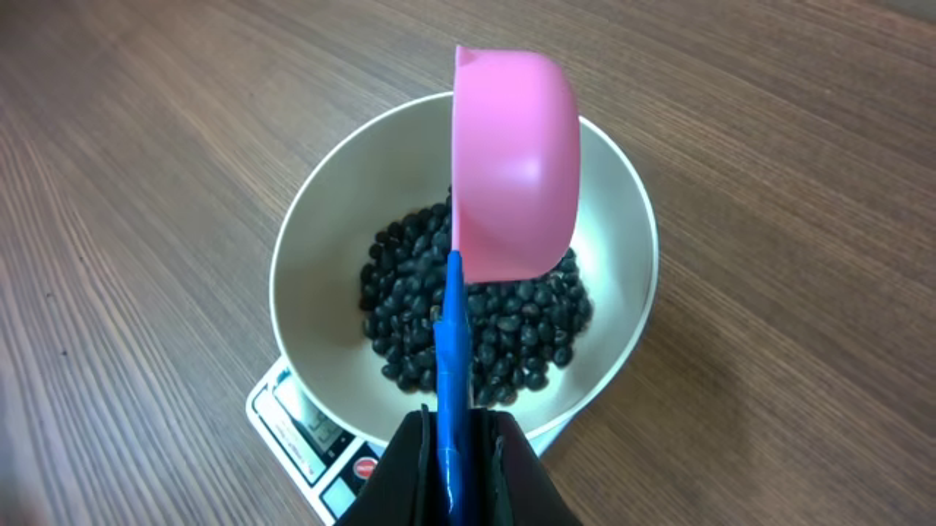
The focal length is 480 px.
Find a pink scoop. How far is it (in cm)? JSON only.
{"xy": [515, 111], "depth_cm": 12.7}
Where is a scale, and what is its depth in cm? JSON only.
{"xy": [329, 459], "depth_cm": 26.4}
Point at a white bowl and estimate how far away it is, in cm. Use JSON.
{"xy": [378, 177], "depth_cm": 25.7}
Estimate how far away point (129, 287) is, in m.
0.371
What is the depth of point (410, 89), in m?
0.381
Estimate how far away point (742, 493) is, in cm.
22.9
